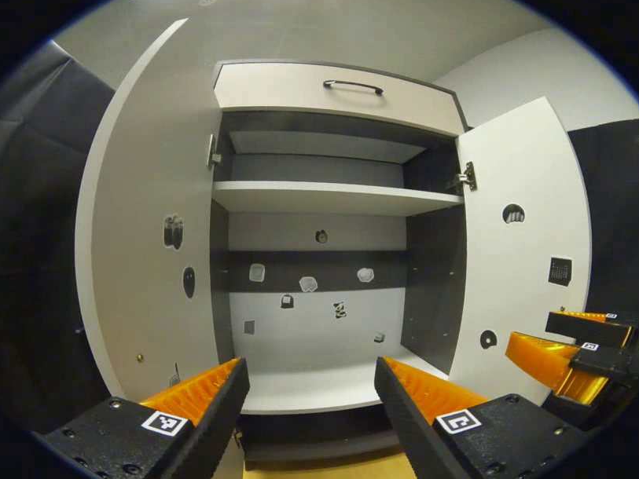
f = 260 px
[request] Depth of the point at (290,162) from the viewer? Give it in m. Roughly is fine. Answer in JSON.
[reply] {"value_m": 0.33}
[request] If I drew a straight line from the point at (337,180) to the point at (289,290), how long would it be? Give it in m. Roughly is fine. Answer in JSON.
[reply] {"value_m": 0.19}
[request] I want to know how far the point at (429,89) is from the camera. Give it in m. Roughly is fine. Answer in JSON.
[reply] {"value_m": 0.23}
[request] What distance is the point at (255,346) from the camera at? Give it in m. Roughly is fine. Answer in JSON.
[reply] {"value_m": 0.32}
[request] Estimate depth: the point at (282,243). Give it in m. Roughly is fine. Answer in JSON.
[reply] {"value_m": 0.33}
